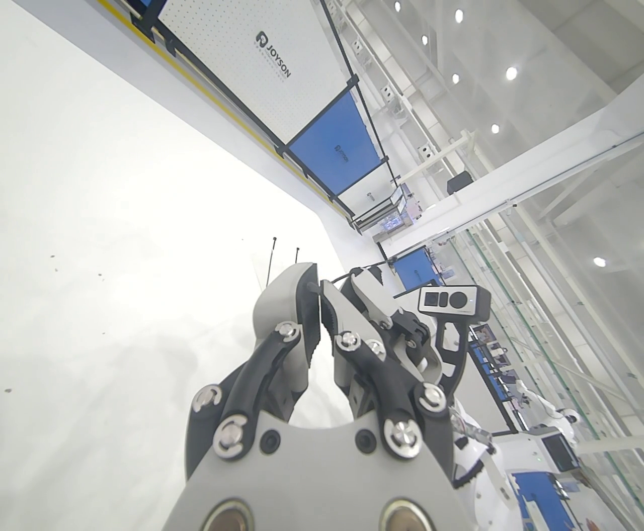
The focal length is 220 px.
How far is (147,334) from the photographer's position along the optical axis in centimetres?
19.6

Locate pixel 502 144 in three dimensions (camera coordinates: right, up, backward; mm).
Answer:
(2690, 1742, -3182)

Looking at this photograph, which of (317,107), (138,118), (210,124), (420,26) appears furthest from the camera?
(420,26)

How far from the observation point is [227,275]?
30.4 cm

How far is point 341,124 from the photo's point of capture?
2.172 m

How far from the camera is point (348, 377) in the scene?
0.282 ft

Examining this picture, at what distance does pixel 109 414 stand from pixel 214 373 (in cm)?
8.6

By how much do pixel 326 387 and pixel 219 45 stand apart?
213.9 centimetres

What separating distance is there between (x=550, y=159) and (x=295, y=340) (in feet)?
10.212

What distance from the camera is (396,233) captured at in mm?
3362

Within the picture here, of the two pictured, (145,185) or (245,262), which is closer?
(145,185)

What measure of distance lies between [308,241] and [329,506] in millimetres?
560

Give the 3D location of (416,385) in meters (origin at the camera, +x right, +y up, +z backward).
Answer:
(0.033, -0.038, -0.071)

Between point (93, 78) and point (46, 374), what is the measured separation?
0.314m

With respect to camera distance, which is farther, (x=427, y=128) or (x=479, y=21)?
(x=427, y=128)

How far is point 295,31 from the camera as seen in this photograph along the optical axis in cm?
151.8

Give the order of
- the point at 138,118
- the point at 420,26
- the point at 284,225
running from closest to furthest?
the point at 138,118, the point at 284,225, the point at 420,26

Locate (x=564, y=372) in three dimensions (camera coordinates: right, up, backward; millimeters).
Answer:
(3917, -1637, -3487)

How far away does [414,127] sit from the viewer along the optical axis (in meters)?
3.836

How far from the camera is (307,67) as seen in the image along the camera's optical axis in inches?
67.50

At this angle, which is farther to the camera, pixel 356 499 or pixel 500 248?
pixel 500 248

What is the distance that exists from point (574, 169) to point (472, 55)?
2266 millimetres

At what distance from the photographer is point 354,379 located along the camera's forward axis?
0.081 metres
